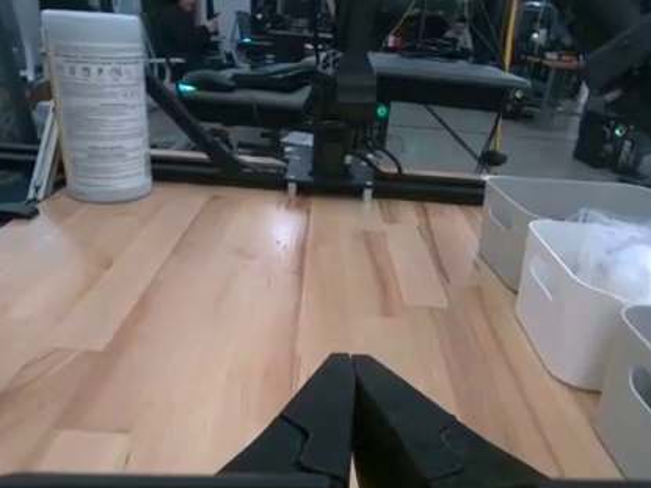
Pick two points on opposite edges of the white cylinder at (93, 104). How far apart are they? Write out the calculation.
Real size: about 10.1 cm
Edge pixels: (55, 107), (144, 102)
Apparent size = sqrt((144 - 55)^2 + (107 - 102)^2) = 89 px
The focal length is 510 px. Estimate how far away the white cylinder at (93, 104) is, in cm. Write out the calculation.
Depth = focal length * real size / apparent size = 510 * 10.1 / 89 = 57.9 cm
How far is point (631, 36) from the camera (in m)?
0.296
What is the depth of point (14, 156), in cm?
73.0
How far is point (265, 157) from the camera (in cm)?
82.5
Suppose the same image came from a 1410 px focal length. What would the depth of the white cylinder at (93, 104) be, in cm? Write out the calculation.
Depth = focal length * real size / apparent size = 1410 * 10.1 / 89 = 160.0 cm
